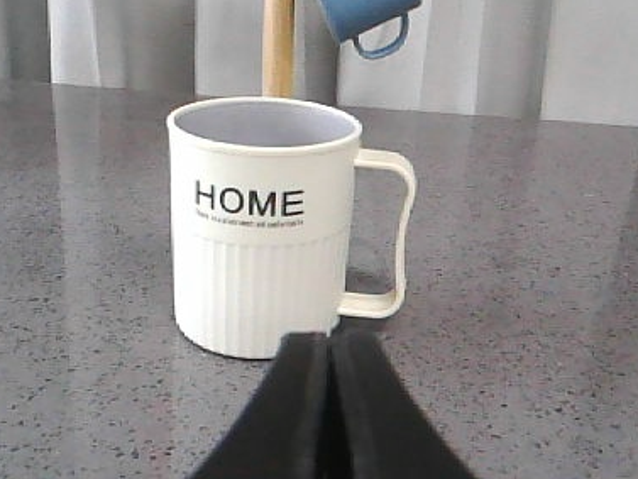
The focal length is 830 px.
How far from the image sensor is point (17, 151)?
58.3cm

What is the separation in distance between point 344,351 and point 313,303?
0.25 meters

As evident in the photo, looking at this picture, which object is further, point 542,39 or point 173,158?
point 542,39

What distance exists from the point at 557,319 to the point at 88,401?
223mm

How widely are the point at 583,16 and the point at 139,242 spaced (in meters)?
0.45

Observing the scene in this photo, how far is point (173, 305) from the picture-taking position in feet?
1.32

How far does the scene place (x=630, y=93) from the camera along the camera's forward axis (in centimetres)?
72.8

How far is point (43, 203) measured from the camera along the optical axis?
50.5 cm

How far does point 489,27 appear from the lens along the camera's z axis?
28.59 inches

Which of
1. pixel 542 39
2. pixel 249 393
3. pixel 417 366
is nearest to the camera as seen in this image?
pixel 249 393

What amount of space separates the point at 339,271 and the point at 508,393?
0.286 ft

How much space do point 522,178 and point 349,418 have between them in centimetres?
53.2

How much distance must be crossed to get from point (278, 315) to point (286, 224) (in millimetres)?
42

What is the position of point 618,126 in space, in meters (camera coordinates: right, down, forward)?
(0.268, -0.102, 0.743)

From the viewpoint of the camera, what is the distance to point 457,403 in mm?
342

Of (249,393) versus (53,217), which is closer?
(249,393)

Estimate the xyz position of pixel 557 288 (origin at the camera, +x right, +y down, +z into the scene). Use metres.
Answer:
(0.126, 0.026, 0.443)

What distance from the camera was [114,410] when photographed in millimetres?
326

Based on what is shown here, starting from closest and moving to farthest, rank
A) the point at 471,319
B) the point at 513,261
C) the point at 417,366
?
the point at 417,366 → the point at 471,319 → the point at 513,261

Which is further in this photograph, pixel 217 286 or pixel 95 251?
pixel 95 251

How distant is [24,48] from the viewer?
2.614ft

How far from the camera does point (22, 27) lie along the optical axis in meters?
0.79

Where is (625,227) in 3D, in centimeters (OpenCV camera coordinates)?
(19.2, -0.8, 52.4)
